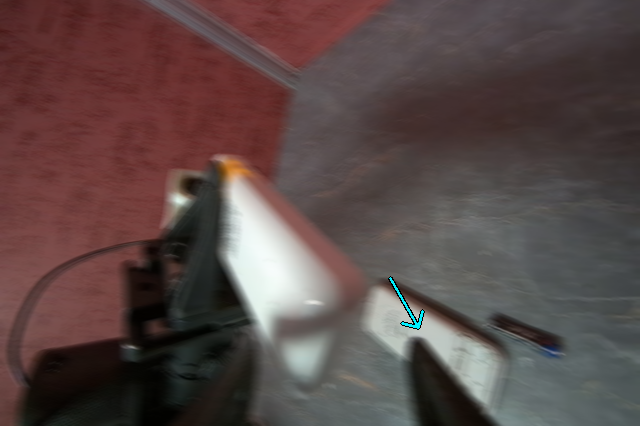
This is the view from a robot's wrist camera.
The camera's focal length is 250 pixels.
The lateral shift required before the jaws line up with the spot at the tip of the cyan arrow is 9 cm to the right.
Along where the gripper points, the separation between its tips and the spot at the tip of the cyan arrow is 10 cm.
